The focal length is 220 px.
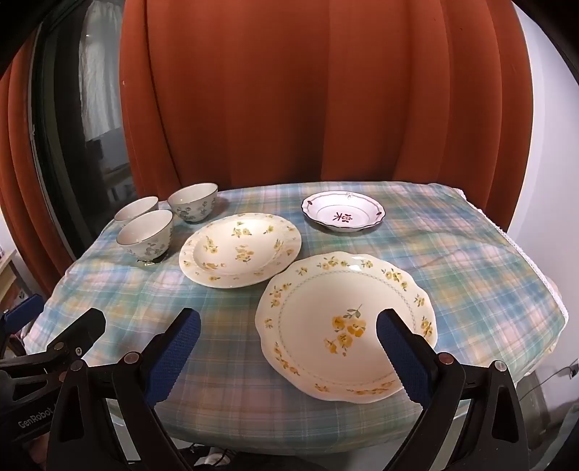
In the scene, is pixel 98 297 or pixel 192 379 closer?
pixel 192 379

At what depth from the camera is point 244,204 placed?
1.786 feet

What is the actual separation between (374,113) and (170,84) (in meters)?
0.55

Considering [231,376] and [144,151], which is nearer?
[231,376]

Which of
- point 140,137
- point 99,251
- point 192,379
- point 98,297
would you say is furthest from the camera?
point 140,137

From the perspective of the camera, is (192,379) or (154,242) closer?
(192,379)

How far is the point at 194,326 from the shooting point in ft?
0.31

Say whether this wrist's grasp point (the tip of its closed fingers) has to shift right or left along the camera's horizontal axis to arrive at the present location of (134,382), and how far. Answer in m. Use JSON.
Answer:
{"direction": "left", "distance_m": 0.051}

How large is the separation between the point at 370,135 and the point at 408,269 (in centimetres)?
40.2

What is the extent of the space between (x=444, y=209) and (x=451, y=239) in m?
0.17

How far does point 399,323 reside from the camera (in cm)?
8.7

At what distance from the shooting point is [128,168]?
175.7 cm

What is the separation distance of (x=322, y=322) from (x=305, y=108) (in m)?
0.51

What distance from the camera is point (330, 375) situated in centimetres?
19.9

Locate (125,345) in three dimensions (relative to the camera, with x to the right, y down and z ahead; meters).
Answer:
(-0.224, 0.135, 0.226)

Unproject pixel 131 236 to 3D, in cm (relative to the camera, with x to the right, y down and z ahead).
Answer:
(-31.1, -2.3, 36.4)

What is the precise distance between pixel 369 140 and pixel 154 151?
24.11 inches

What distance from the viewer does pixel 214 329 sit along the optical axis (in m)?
0.26

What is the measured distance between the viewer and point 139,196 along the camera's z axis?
63.3cm

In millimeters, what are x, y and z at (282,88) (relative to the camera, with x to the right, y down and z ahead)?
(-14, -398, 452)

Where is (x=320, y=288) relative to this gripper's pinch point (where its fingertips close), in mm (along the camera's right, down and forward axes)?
(43, 18, 165)

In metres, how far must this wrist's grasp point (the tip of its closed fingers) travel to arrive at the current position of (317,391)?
0.10

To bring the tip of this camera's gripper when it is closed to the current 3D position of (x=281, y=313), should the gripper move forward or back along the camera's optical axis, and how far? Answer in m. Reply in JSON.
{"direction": "forward", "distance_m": 0.128}

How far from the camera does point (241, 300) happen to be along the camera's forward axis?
0.30 meters

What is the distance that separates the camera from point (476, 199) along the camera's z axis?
0.55 m

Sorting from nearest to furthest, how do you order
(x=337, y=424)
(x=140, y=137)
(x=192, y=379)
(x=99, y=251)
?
1. (x=337, y=424)
2. (x=192, y=379)
3. (x=99, y=251)
4. (x=140, y=137)

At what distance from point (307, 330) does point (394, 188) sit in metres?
0.52
